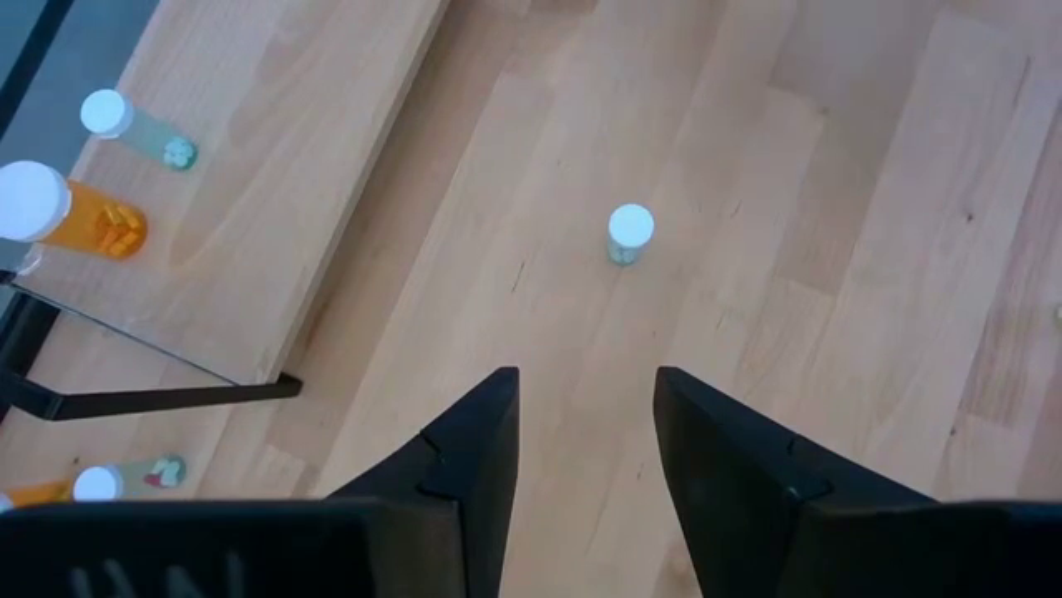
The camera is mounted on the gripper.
Input: When the white round cap seen at (633, 223) is pulled away from the small pale bluish-green bottle seen at (112, 118), which side of the white round cap seen at (633, 223) goes last, right or left?
Output: left
Input: If the robot must leave behind whichever item appears nearer the top of the photo, which of the small pale bluish-green bottle seen at (112, 118) or the white round cap seen at (633, 223) does it take?
Output: the white round cap
Input: Sweeping across the image from its right edge, which of the small pale bluish-green bottle seen at (112, 118) or the white round cap seen at (633, 223) would the gripper draw level with first?
Output: the white round cap
